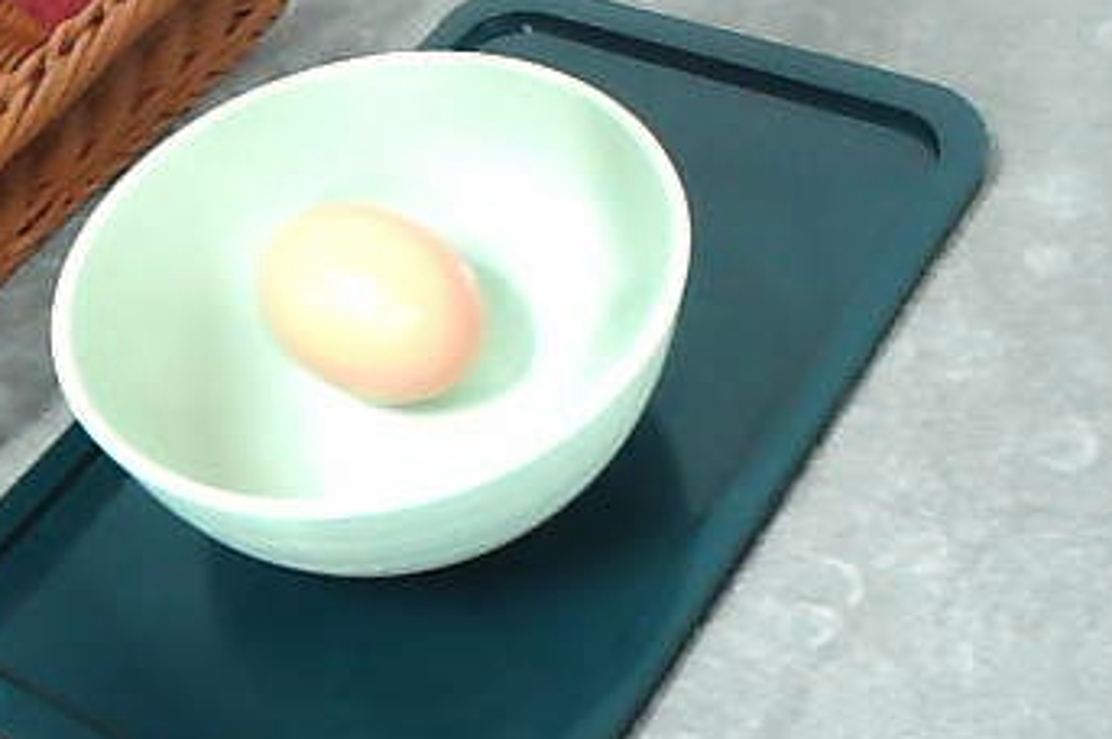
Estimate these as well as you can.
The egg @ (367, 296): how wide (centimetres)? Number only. 5.8
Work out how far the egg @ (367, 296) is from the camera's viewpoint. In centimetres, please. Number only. 32.8
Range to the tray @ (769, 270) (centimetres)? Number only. 36.4
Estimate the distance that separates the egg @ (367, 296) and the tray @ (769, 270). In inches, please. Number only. 4.1
